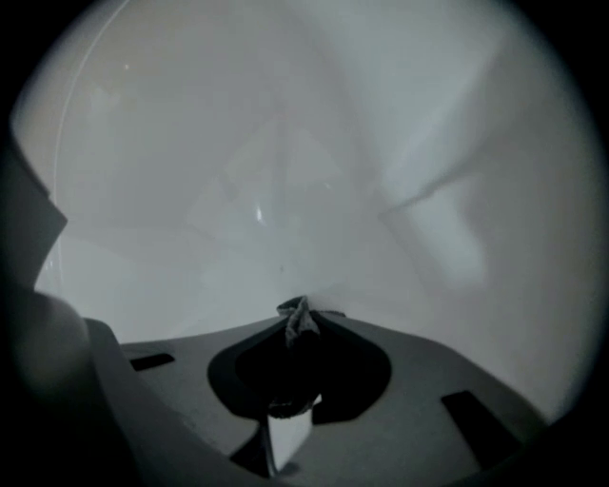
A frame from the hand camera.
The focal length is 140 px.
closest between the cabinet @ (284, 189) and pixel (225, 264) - The cabinet @ (284, 189).
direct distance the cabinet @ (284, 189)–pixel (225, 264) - 10.6 cm.
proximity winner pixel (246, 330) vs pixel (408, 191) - Pixel (246, 330).
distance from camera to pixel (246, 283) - 14.6 cm.
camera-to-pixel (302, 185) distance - 12.3 cm.
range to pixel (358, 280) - 12.0 cm.
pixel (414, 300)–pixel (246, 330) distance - 13.8 cm.
